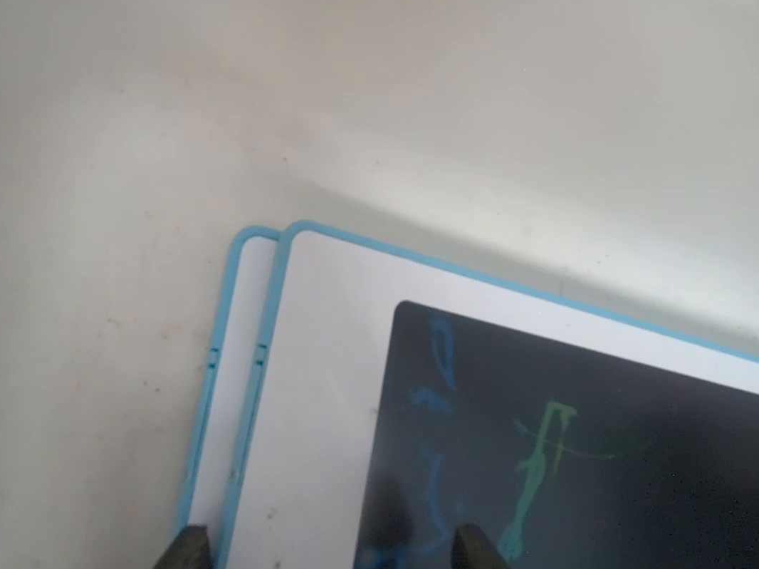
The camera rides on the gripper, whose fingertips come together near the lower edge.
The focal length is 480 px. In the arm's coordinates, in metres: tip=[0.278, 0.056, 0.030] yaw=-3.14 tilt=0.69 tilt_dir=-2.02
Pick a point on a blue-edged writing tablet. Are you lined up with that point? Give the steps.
Blue-edged writing tablet: at (621, 496)
Going straight down, the gripper lands at: (331, 548)
Error right in the picture ~ 0.077 m
Error up in the picture ~ 0.004 m
Picture right, in the arm's axes = (cos(yaw), sin(yaw)) = (cos(-3.14), sin(-3.14)) = (-1.000, -0.002)
Picture up, in the arm's axes = (-sin(yaw), cos(yaw)) = (0.002, -1.000)
Move = error right * picture right + error up * picture up = 0.077 * (-1.000, -0.002) + 0.004 * (0.002, -1.000) = (-0.077, -0.004) m
Goal = tip + move = (0.278, 0.056) + (-0.077, -0.004) = (0.201, 0.052) m
Distance to move = sqrt((-0.077)**2 + (-0.004)**2) = 0.077 m
Lined up (within 0.02 m)? 0.077 >= 0.02, so no
